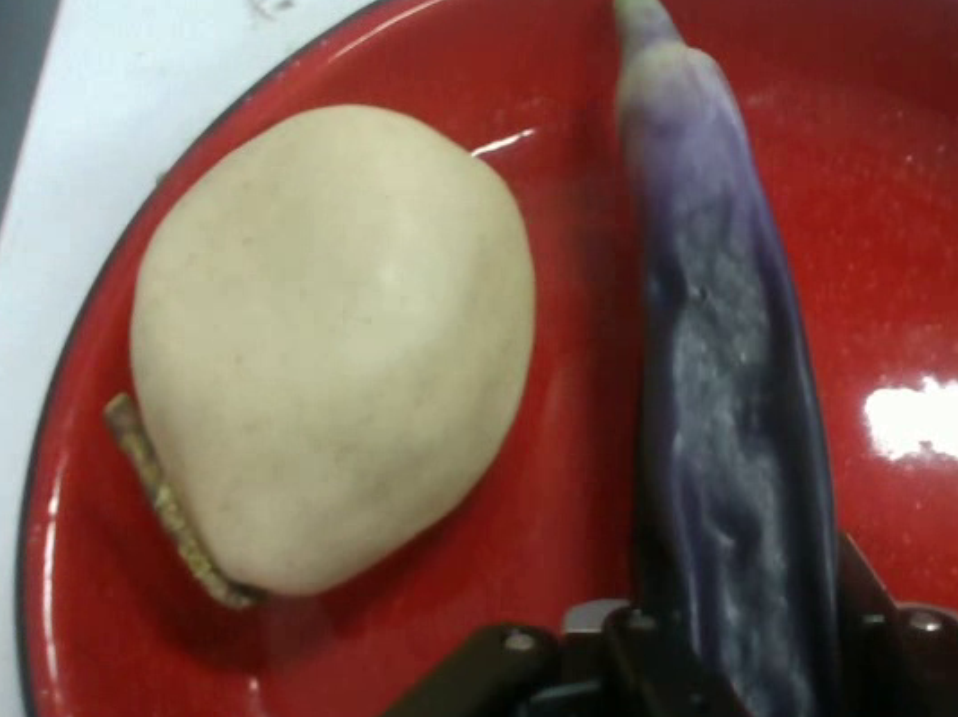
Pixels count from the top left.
**What's the distance between the eggplant at pixel (727, 416) and the potato at pixel (332, 343)? Measure in m. A rough figure will do.**
0.07 meters.

**How much jaw opening does the potato at pixel (332, 343) require? Measure in m. A rough figure will do.**
0.08 meters.

**How far is the eggplant at pixel (727, 416) from me, looking through this camera? Measure in m. A rough figure will do.**
0.17 meters.

